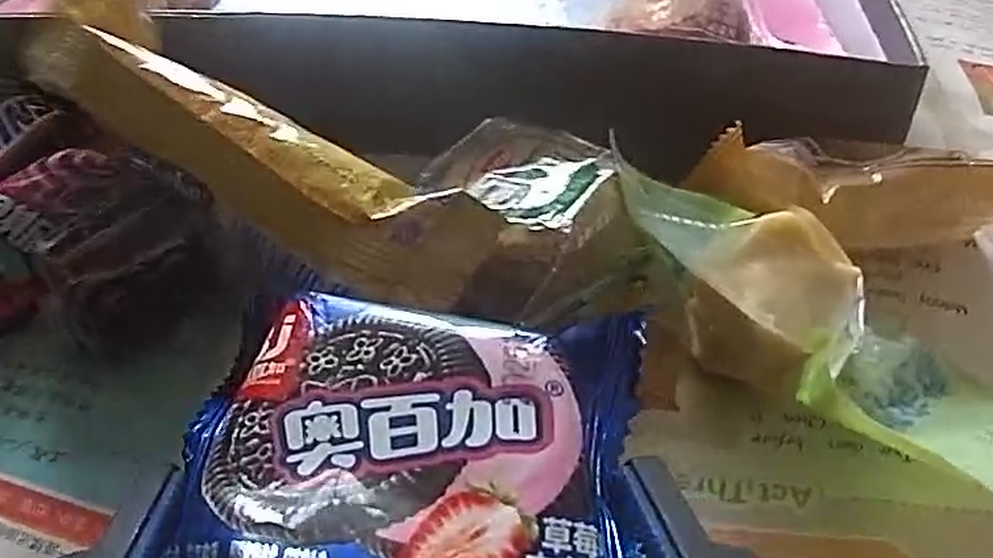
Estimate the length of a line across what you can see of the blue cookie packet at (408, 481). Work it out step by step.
True size ~ 5.8 cm
Edges: (185, 481), (615, 481)
Size in pixels = 615 - 185 = 430 px
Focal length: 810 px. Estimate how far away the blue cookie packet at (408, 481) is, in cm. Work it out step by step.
Depth = focal length * true size / size in pixels = 810 * 5.8 / 430 = 10.9 cm
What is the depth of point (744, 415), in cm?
13.7
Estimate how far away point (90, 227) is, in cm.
15.0
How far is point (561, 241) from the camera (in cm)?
14.1
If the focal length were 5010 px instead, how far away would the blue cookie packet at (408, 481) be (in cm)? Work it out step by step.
Depth = focal length * true size / size in pixels = 5010 * 5.8 / 430 = 67.6 cm
